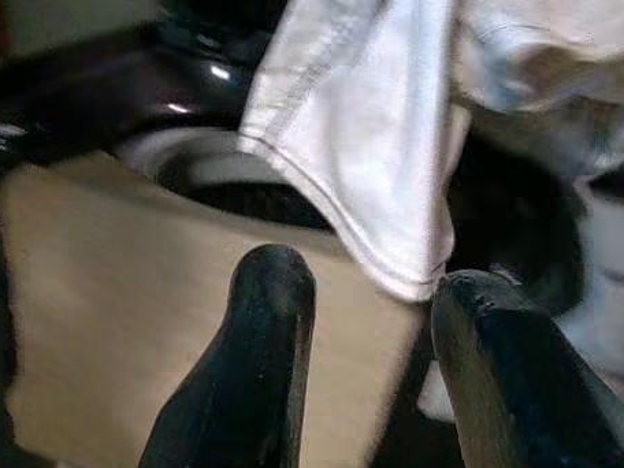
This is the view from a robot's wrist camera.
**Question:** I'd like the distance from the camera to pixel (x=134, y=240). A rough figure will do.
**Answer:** Roughly 43 cm

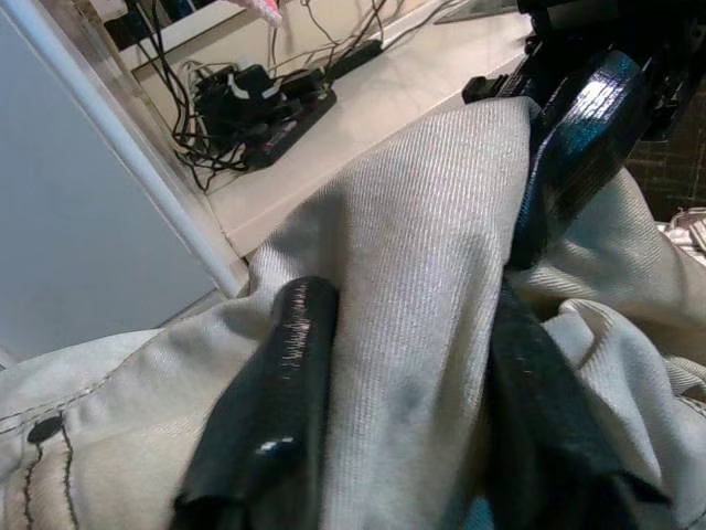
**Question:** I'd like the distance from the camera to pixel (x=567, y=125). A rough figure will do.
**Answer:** Roughly 10 cm

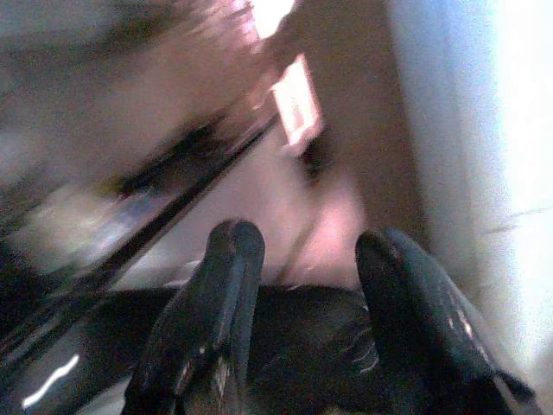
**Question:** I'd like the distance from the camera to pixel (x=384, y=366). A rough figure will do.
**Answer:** Roughly 8 cm

